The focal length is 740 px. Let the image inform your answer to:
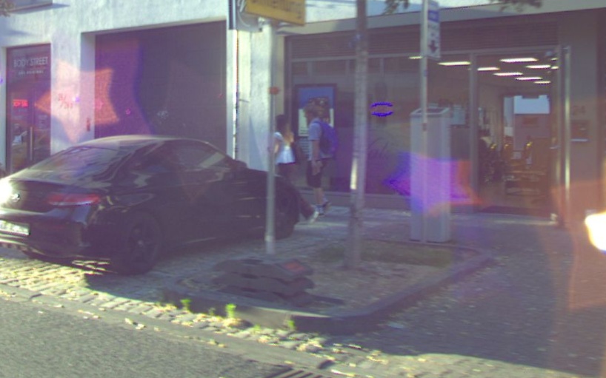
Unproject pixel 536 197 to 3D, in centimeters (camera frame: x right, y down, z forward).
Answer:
(452, 10, 1606)

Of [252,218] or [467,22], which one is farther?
[467,22]

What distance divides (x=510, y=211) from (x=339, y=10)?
166 inches

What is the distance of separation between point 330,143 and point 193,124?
4495 millimetres

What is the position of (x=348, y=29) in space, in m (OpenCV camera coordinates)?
(0.74, -2.64, 12.69)

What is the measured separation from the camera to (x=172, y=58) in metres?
15.5

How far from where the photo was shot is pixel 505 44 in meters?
12.2

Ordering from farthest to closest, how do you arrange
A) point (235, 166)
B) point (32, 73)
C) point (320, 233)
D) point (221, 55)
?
point (32, 73), point (221, 55), point (320, 233), point (235, 166)

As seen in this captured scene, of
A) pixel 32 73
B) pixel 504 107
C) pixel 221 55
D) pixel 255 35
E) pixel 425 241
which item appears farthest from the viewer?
pixel 504 107

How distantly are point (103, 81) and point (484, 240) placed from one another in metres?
9.73

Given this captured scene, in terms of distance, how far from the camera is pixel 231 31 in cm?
1403

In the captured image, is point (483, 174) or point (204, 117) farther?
point (204, 117)

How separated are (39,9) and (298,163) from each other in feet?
30.0

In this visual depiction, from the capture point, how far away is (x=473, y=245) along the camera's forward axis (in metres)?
9.77

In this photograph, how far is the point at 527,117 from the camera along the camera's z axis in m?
30.9

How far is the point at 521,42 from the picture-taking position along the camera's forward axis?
476 inches

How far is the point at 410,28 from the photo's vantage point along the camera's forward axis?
12.6 metres

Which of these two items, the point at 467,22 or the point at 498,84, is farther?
the point at 498,84

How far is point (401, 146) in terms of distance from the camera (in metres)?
12.8

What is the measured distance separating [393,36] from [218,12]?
3.49 m

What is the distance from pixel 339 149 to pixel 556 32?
362 centimetres

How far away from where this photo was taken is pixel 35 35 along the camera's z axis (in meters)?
16.9

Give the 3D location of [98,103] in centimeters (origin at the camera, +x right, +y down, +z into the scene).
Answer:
(-470, -189, 1651)
